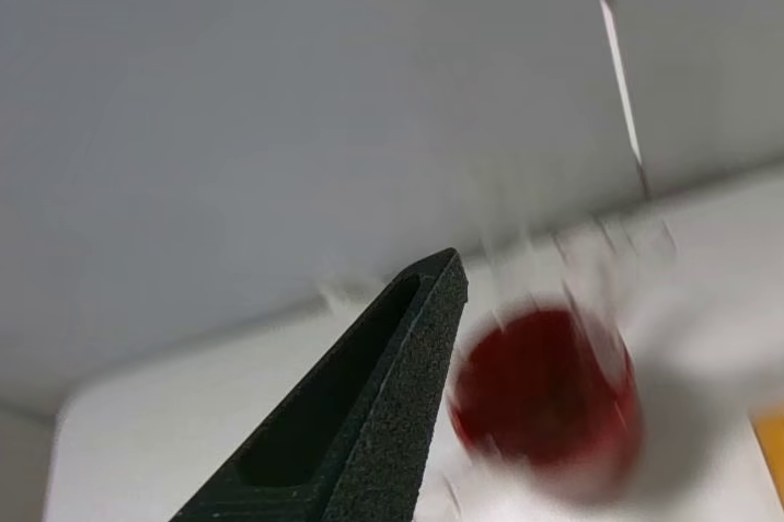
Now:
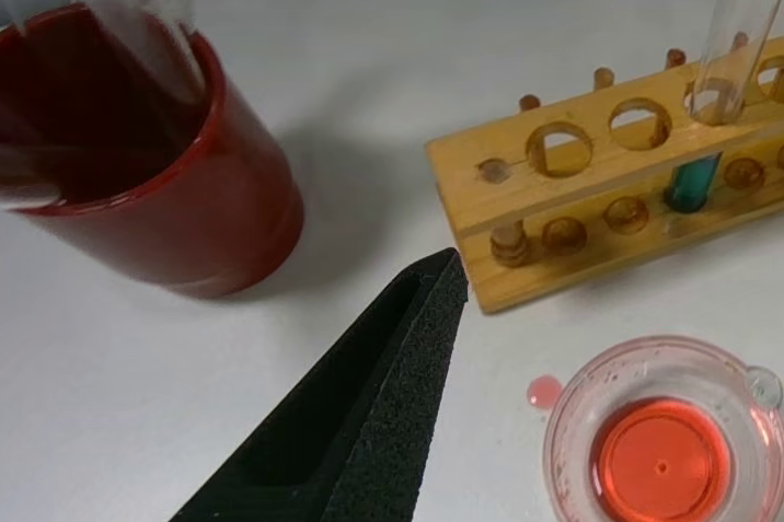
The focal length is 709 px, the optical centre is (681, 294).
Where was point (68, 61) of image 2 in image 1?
[519, 344]
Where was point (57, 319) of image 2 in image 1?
[463, 515]
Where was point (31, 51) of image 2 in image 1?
[501, 342]
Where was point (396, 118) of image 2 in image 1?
[712, 351]
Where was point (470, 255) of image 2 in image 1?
out of view
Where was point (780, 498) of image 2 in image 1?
out of view
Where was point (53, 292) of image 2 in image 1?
[459, 493]
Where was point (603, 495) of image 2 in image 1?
out of view
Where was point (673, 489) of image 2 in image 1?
out of view
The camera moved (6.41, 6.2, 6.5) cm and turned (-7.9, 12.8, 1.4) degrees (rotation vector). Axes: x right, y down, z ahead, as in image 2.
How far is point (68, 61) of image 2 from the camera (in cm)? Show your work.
In image 1: (519, 344)
Lens distortion: too large to triangulate
Depth ≈ 24.1 cm
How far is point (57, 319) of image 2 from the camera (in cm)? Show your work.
In image 1: (463, 515)
Lens distortion: too large to triangulate
Depth ≈ 29.6 cm
